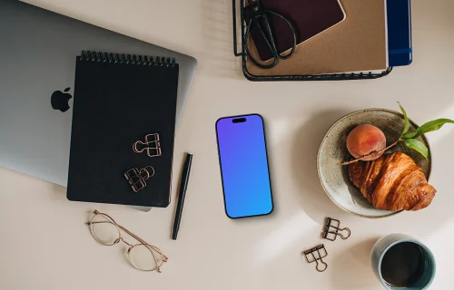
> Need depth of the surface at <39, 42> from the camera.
96.2 cm
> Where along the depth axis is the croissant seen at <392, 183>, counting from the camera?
89.9 cm
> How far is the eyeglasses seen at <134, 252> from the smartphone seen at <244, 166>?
21.4 cm
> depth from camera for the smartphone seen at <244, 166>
98.8 cm
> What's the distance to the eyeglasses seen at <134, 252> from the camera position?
100.1 cm
